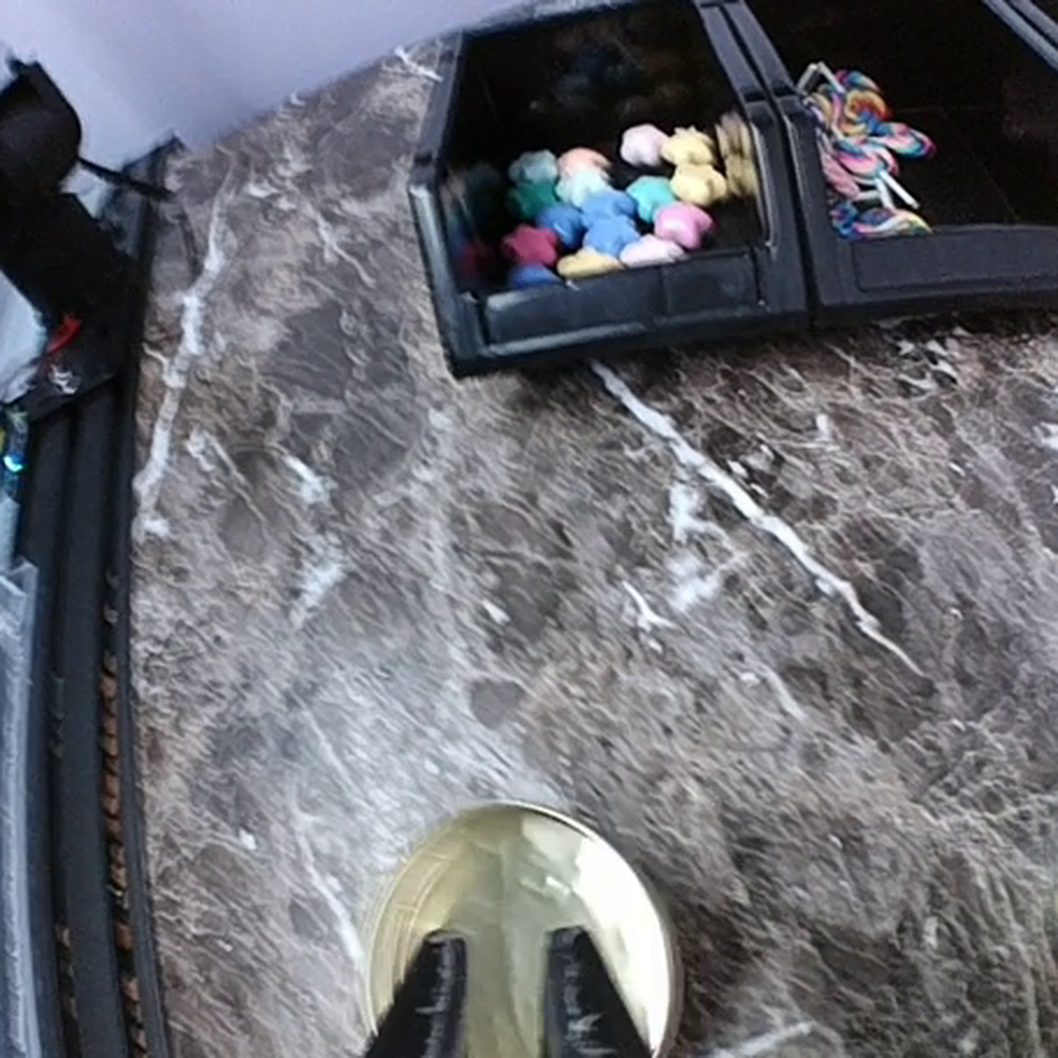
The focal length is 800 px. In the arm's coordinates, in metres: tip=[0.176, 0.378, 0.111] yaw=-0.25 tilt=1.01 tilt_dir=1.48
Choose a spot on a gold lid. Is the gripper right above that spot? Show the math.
Gold lid: at (506, 875)
Where the gripper would land: (608, 973)
Gap right in the picture ≈ -0.022 m
Gap up in the picture ≈ 0.024 m
Picture right, in the arm's axes = (cos(yaw), sin(yaw)) = (cos(-0.25), sin(-0.25)) = (0.969, -0.247)
Picture up, in the arm's axes = (-sin(yaw), cos(yaw)) = (0.247, 0.969)
Move = gap right · picture right + gap up · picture up = -0.022 · (0.969, -0.247) + 0.024 · (0.247, 0.969) = (-0.015, 0.029) m
New position = tip + move = (0.176, 0.378) + (-0.015, 0.029) = (0.161, 0.407) m
Distance to move = √((-0.015)² + 0.029²) = 0.033 m
Lined up (within 0.02 m)? 0.033 ≥ 0.02, so no
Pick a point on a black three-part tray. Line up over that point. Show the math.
Black three-part tray: at (1038, 196)
Where the gripper would land: (608, 973)
Gap right in the picture ≈ 0.194 m
Gap up in the picture ≈ 0.238 m
Picture right, in the arm's axes = (cos(yaw), sin(yaw)) = (cos(-0.25), sin(-0.25)) = (0.969, -0.247)
Picture up, in the arm's axes = (-sin(yaw), cos(yaw)) = (0.247, 0.969)
Move = gap right · picture right + gap up · picture up = 0.194 · (0.969, -0.247) + 0.238 · (0.247, 0.969) = (0.247, 0.183) m
New position = tip + move = (0.176, 0.378) + (0.247, 0.183) = (0.423, 0.561) m
Distance to move = √(0.247² + 0.183²) = 0.307 m
Lined up before the move (within 0.02 m)? 0.307 ≥ 0.02, so no
